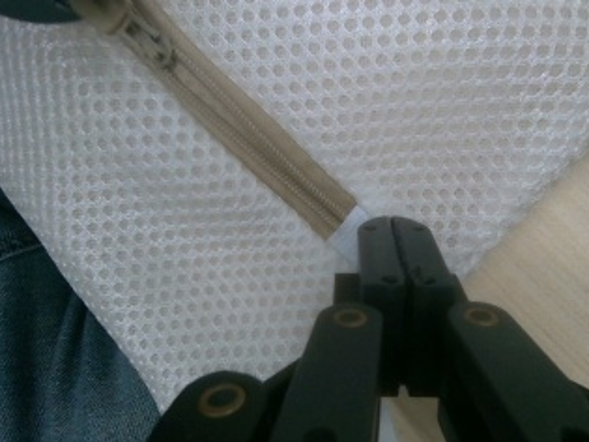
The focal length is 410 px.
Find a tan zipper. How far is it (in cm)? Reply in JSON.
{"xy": [238, 132], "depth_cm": 11.4}
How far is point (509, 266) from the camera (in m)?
0.111
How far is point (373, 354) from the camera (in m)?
0.060
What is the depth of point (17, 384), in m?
0.171
